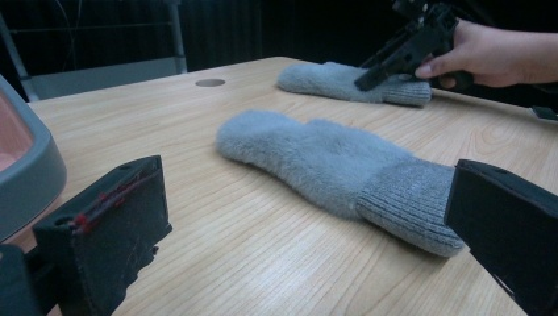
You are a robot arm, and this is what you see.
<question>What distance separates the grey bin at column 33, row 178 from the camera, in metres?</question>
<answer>Approx. 0.085 m</answer>
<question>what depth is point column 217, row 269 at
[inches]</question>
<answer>Approx. 6.2 in</answer>
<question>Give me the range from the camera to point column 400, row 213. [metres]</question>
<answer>Approx. 0.165 m</answer>
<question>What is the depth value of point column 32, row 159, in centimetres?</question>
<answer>Approx. 8.7 cm</answer>
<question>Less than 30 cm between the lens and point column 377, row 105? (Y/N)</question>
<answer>N</answer>
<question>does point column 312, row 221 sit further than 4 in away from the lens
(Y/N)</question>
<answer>Y</answer>
